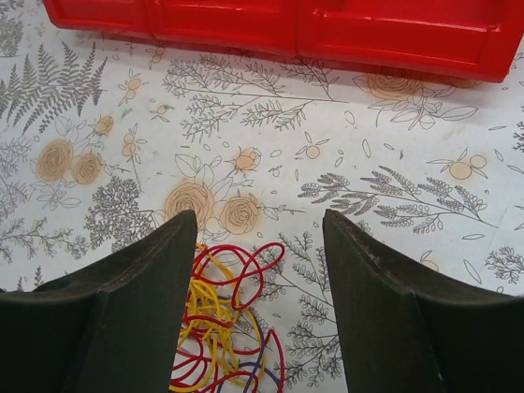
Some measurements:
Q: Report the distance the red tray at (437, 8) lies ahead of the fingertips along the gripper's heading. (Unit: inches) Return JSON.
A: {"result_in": 6.3}
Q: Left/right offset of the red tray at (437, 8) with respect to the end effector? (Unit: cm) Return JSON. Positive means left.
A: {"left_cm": -11.8}
